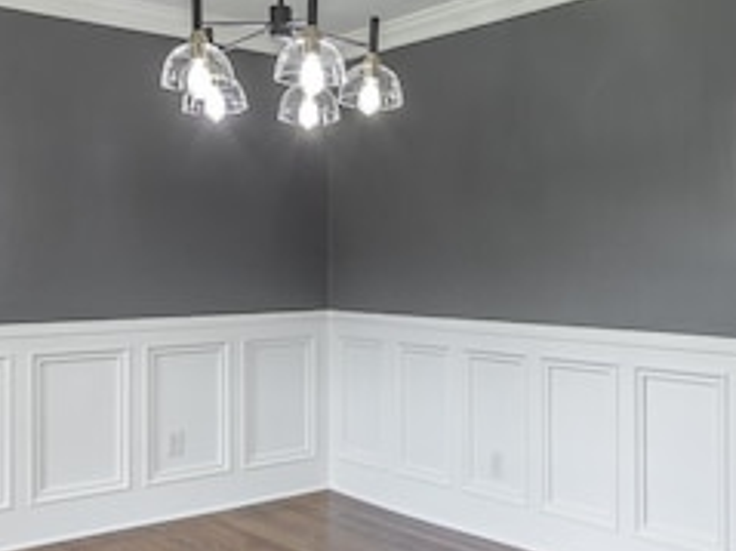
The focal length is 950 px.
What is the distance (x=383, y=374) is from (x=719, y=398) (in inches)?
82.4

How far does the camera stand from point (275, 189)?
533cm

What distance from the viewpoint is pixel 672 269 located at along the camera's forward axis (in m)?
3.65

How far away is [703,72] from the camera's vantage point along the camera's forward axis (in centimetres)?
352

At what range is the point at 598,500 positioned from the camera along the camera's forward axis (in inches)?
155

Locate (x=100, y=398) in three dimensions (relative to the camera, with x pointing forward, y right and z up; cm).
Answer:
(479, -126, -60)

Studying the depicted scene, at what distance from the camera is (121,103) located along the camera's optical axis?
4.86 m

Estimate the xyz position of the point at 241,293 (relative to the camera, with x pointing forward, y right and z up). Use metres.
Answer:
(5.22, -0.65, -0.10)

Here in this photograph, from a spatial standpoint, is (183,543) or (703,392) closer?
(703,392)

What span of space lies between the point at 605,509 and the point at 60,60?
324 cm

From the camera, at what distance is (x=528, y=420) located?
169 inches

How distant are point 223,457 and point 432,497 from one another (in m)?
1.15

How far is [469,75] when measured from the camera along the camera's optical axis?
463 cm

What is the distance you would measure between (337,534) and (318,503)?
593mm

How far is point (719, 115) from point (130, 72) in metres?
2.88

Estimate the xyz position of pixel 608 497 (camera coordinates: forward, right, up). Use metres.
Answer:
(3.90, 1.02, -0.94)

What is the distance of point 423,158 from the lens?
16.1 feet

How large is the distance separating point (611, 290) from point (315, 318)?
206 cm

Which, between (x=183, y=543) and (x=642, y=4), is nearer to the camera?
(x=642, y=4)

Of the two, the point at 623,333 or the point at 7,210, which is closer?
the point at 623,333

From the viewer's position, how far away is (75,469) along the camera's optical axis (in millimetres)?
4717
